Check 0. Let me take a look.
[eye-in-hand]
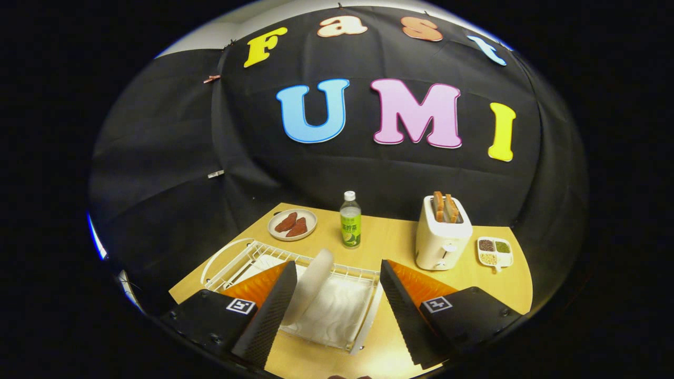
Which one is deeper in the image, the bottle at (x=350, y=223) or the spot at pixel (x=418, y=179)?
the spot at pixel (x=418, y=179)

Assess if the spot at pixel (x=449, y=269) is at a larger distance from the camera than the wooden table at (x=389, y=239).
no

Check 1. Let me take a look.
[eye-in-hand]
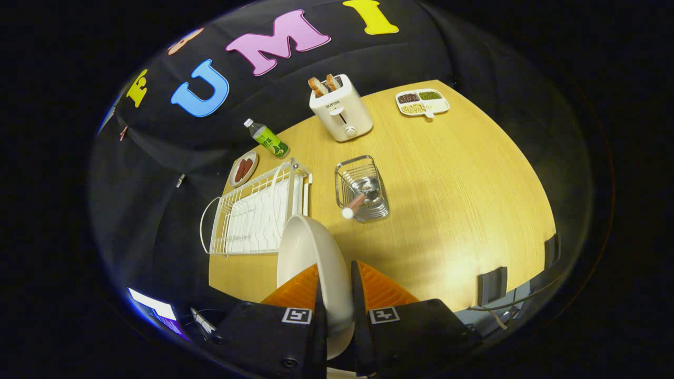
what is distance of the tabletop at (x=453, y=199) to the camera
around 27.2 cm

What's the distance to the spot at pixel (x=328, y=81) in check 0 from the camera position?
around 52.1 cm

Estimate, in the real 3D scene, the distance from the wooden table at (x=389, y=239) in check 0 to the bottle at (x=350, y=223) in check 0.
around 18.4 cm

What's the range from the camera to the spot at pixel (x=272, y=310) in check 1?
around 6.1 cm

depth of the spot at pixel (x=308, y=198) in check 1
around 46.0 cm

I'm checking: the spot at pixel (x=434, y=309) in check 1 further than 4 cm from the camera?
yes

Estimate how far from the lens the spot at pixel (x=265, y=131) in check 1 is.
around 49.4 cm

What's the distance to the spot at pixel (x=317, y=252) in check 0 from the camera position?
around 51.8 cm

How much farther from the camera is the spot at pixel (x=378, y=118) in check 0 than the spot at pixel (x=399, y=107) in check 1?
10.5 cm

